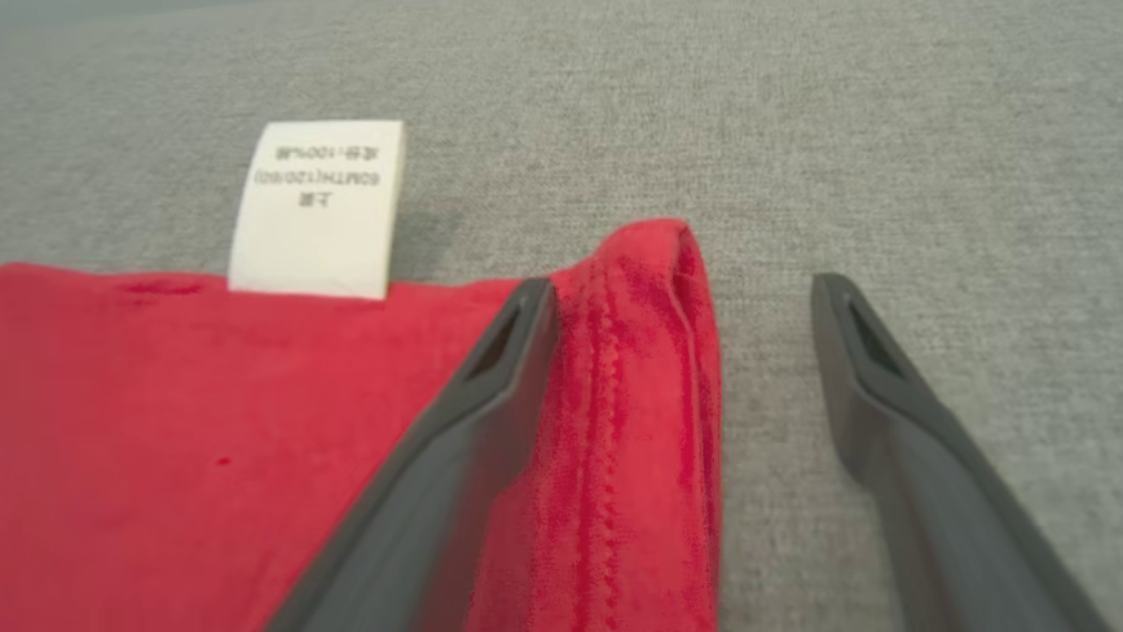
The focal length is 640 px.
The white care label at (317, 207) is roughly 2.7 cm across.
The depth of the white care label at (317, 207) is 11.3 cm.
